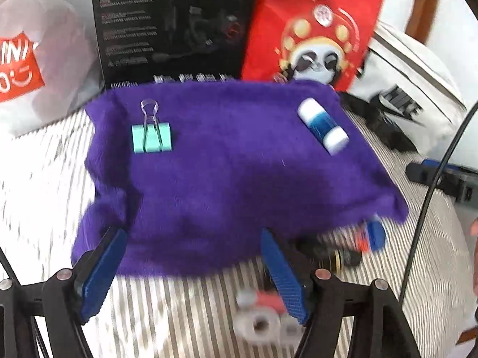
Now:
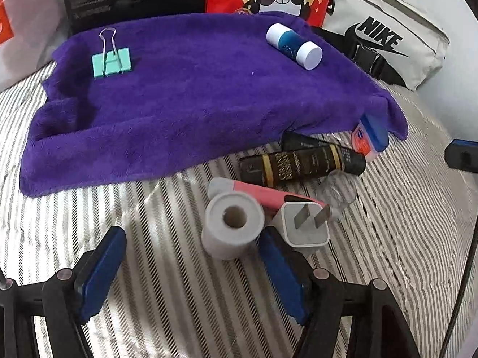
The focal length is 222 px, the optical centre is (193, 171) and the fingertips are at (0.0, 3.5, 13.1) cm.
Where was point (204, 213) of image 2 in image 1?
[236, 314]
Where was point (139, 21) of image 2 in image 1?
[178, 84]
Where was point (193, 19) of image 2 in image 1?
[231, 88]
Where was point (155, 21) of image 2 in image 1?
[194, 87]
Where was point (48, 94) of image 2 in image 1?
[96, 186]
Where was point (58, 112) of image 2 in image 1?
[109, 210]
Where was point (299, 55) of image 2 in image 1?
[327, 141]
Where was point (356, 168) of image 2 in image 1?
[354, 263]
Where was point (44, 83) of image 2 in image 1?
[90, 170]
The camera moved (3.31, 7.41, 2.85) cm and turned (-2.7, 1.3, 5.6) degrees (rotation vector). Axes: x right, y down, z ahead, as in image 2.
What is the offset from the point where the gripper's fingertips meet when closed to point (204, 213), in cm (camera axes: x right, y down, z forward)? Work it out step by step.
Match in image 1: (236, 314)
Lens distortion: too large to triangulate
Depth by eye ≈ 13.3 cm
Right of the camera = (x − centre x) × depth / focal length = (204 − 193) × 13.3 / 222 = 0.7 cm
Down from the camera = (y − centre y) × depth / focal length = (213 − 171) × 13.3 / 222 = 2.5 cm
Offset = (right, down, depth) − fingertips = (0.7, 2.5, 13.3) − (0.0, 3.5, 13.1) = (0.7, -1.0, 0.2) cm
Would the fingertips close on that exact spot? yes
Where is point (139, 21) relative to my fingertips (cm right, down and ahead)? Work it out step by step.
Match in image 1: (178, 84)
Lens distortion: too large to triangulate
Depth by eye ≈ 23.2 cm
Right of the camera ≈ -7.0 cm
Down from the camera ≈ -19.4 cm
Offset = (right, down, depth) − fingertips = (-7.0, -19.4, 23.2) − (0.0, 3.5, 13.1) = (-7.0, -22.9, 10.1) cm
Would the fingertips close on that exact spot? no
